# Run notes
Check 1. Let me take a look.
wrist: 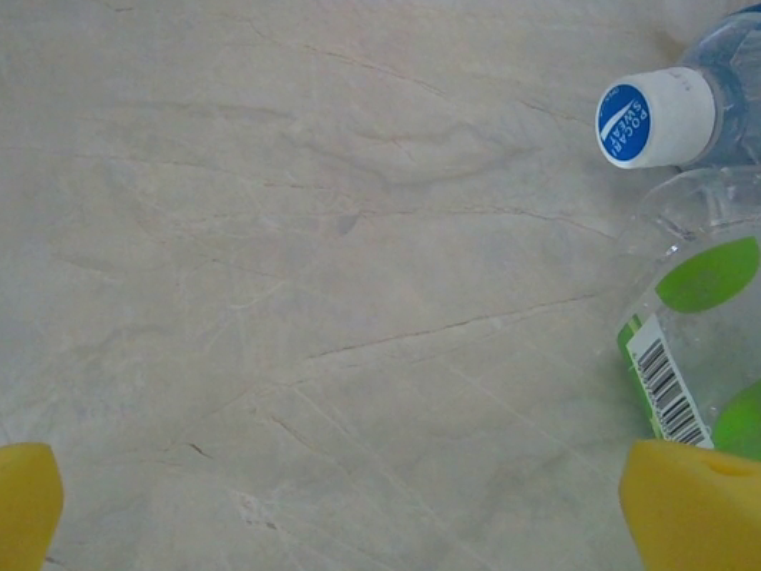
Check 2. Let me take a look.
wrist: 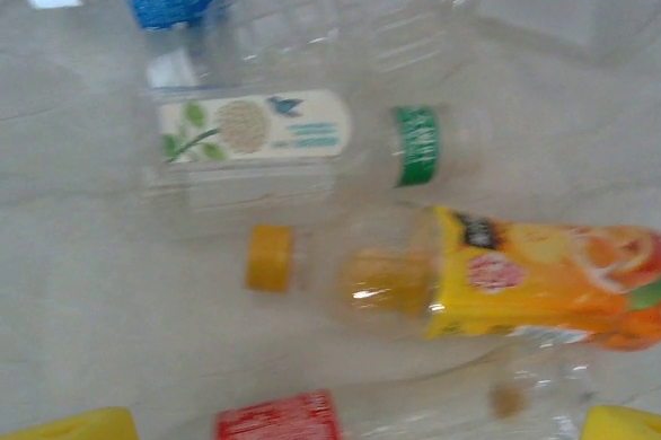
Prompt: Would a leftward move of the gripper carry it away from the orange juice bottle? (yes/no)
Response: yes

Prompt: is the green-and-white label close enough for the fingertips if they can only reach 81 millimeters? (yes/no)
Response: no

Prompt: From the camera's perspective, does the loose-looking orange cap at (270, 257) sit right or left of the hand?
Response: left

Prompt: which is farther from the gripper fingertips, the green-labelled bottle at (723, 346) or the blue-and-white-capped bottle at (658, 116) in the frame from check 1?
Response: the blue-and-white-capped bottle

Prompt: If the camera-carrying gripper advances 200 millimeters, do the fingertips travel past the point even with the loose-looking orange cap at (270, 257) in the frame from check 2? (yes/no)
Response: yes

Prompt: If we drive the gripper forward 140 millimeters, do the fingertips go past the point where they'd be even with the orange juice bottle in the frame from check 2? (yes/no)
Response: yes

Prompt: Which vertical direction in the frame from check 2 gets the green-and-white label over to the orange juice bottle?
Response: down

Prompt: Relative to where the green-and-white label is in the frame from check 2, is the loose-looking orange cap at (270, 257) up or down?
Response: down

